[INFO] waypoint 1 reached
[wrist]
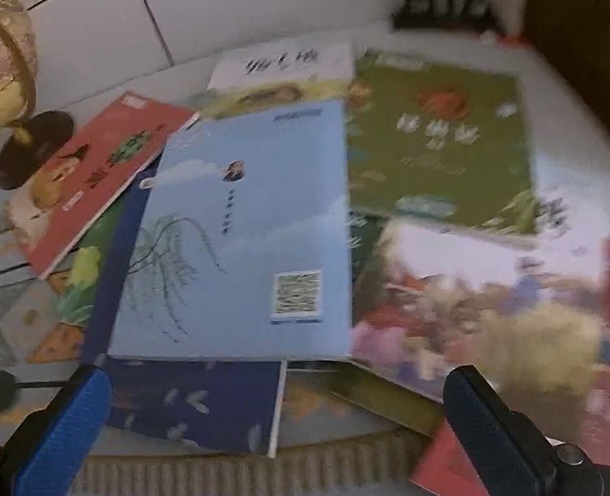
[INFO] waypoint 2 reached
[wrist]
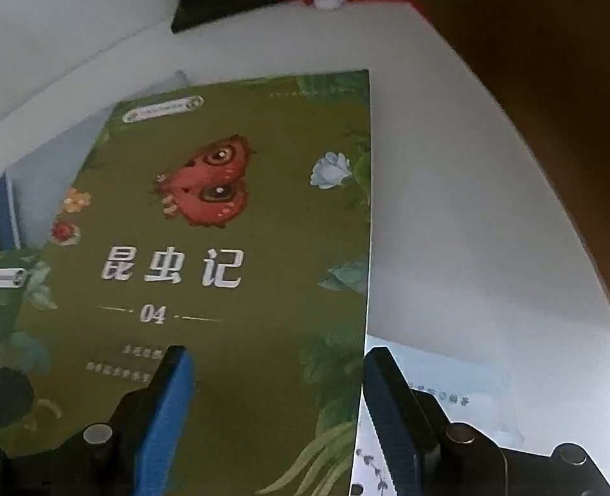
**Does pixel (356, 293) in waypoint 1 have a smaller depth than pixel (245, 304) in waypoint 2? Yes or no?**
No

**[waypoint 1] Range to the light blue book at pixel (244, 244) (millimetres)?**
258

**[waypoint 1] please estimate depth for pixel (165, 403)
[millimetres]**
220

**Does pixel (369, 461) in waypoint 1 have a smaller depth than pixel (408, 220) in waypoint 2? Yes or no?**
No

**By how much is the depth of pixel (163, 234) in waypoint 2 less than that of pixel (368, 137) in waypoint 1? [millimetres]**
138

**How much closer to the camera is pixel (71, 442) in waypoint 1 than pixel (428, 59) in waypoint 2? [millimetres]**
126

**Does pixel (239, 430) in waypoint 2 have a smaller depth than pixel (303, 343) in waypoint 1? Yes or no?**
Yes

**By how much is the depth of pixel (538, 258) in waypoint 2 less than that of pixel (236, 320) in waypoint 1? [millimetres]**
84

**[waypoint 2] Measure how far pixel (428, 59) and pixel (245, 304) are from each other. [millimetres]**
170

